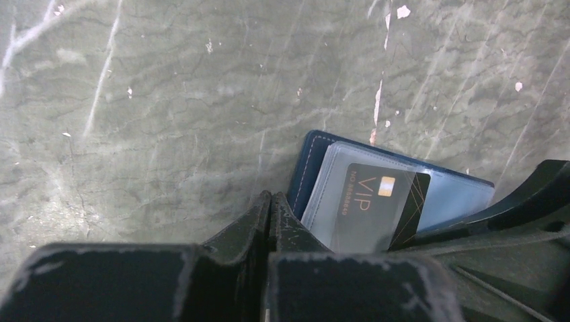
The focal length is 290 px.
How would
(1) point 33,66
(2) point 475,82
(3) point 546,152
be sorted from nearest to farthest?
(1) point 33,66 < (2) point 475,82 < (3) point 546,152

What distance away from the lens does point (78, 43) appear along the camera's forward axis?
0.362 ft

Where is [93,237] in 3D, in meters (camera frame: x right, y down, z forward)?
(-0.085, 0.034, 0.128)

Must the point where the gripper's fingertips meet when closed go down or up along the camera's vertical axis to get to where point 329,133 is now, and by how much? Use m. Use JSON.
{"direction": "up", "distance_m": 0.033}

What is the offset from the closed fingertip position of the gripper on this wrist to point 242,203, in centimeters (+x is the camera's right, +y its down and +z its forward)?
(-1.5, 0.4, 0.0)

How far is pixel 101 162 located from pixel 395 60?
0.156 metres

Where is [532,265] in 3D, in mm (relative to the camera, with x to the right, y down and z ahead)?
(111, 46, 128)

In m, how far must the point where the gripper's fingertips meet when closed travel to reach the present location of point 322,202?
0.028

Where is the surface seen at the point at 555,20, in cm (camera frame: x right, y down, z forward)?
(18.6, -9.8, 19.7)

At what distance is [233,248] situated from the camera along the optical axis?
0.077m

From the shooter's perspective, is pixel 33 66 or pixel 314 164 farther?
pixel 314 164

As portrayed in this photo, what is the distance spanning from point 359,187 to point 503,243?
0.070 meters

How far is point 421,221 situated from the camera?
0.593 feet

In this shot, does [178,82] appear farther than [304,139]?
No

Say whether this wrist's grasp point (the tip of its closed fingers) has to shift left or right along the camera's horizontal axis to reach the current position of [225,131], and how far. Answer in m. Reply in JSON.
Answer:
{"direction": "left", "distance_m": 0.022}

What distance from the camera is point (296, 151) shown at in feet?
0.501

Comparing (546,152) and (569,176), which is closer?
(569,176)

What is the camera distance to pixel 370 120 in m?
0.164

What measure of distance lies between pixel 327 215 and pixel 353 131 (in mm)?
49

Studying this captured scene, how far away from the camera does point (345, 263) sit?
0.033 metres

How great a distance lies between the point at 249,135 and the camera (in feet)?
0.466

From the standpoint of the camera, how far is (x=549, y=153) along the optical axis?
0.757 ft

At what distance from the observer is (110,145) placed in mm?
122

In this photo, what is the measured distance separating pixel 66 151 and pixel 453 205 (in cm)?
21.5

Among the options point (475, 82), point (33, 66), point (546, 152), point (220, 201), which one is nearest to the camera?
point (33, 66)

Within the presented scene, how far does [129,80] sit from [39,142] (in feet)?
0.139
